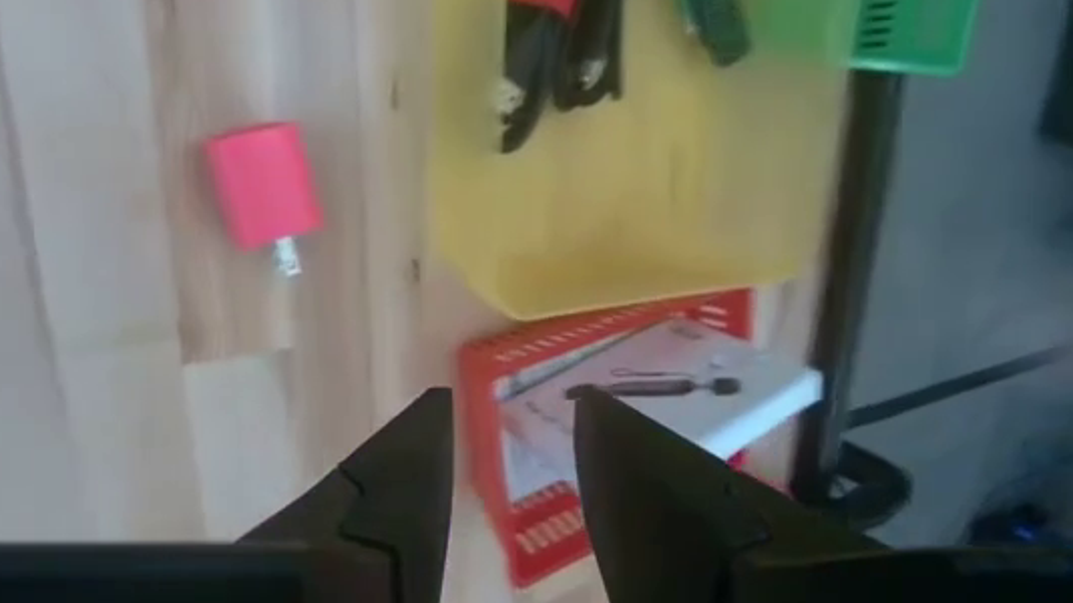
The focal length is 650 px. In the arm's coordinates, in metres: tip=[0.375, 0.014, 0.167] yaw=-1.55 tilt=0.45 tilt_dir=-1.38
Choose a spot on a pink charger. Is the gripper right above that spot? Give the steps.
Pink charger: at (258, 155)
Spot straight below the gripper: (290, 233)
Error right in the image ≈ -0.015 m
Error up in the image ≈ 0.033 m
Image right, in the arm's axes = (cos(yaw), sin(yaw)) = (cos(-1.55), sin(-1.55)) = (0.021, -1.000)
Image up, in the arm's axes = (-sin(yaw), cos(yaw)) = (1.000, 0.021)
Move = error right × image right + error up × image up = -0.015 × (0.021, -1.000) + 0.033 × (1.000, 0.021) = (0.033, 0.016) m
New position = tip + move = (0.375, 0.014) + (0.033, 0.016) = (0.408, 0.030) m
Distance to move = √(0.033² + 0.016²) = 0.037 m
Lined up (within 0.02 m)? 0.037 ≥ 0.02, so no
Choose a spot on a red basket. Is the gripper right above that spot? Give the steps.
Red basket: at (539, 525)
Spot straight below the gripper: (290, 233)
Error right in the image ≈ 0.108 m
Error up in the image ≈ -0.153 m
Image right, in the arm's axes = (cos(yaw), sin(yaw)) = (cos(-1.55), sin(-1.55)) = (0.021, -1.000)
Image up, in the arm's axes = (-sin(yaw), cos(yaw)) = (1.000, 0.021)
Move = error right × image right + error up × image up = 0.108 × (0.021, -1.000) + (-0.153) × (1.000, 0.021) = (-0.151, -0.111) m
New position = tip + move = (0.375, 0.014) + (-0.151, -0.111) = (0.224, -0.097) m
Distance to move = √((-0.151)² + (-0.111)²) = 0.187 m
Lined up (within 0.02 m)? 0.187 ≥ 0.02, so no
